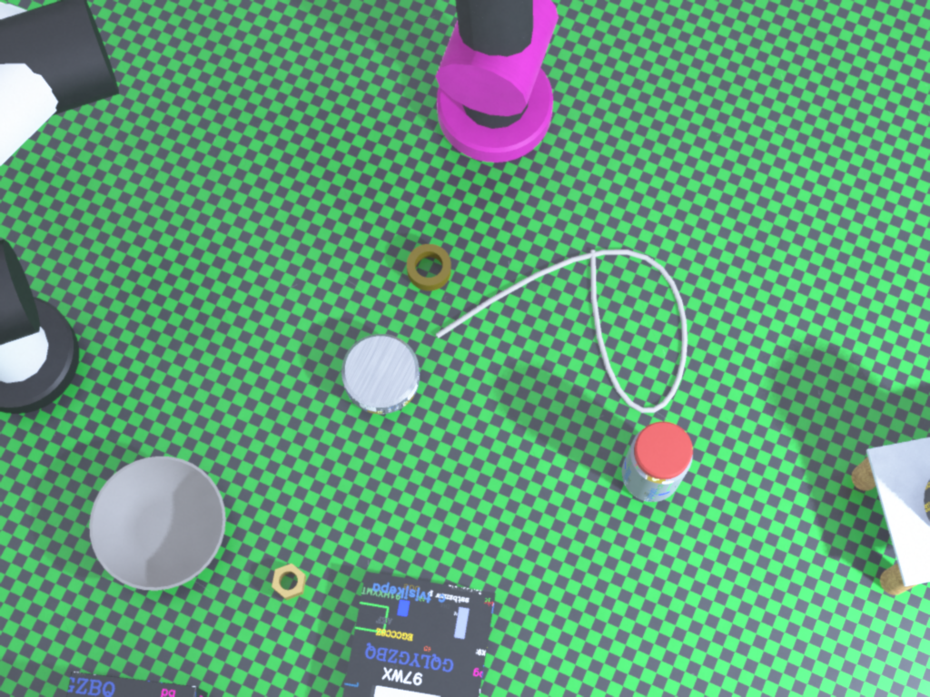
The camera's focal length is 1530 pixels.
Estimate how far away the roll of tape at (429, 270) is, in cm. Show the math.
Physical span ≈ 5.4 cm
Edges: (429, 244), (429, 290)
Span in the image = 290 - 244 = 46 px
Depth = focal length × physical span / span in the image = 1530 × 5.4 / 46 = 179.6 cm
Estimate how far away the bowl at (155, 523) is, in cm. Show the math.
Physical span ≈ 14.2 cm
Edges: (90, 523), (224, 523)
Span in the image = 224 - 90 = 134 px
Depth = focal length × physical span / span in the image = 1530 × 14.2 / 134 = 162.1 cm
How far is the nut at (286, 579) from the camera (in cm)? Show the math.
Physical span ≈ 3.8 cm
Edges: (275, 570), (302, 593)
Span in the image = √((302 - 275)² + (593 - 570)²) = 35 px
Depth = focal length × physical span / span in the image = 1530 × 3.8 / 35 = 166.1 cm
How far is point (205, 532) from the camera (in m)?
1.648
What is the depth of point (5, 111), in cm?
139.6
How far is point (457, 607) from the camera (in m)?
1.607
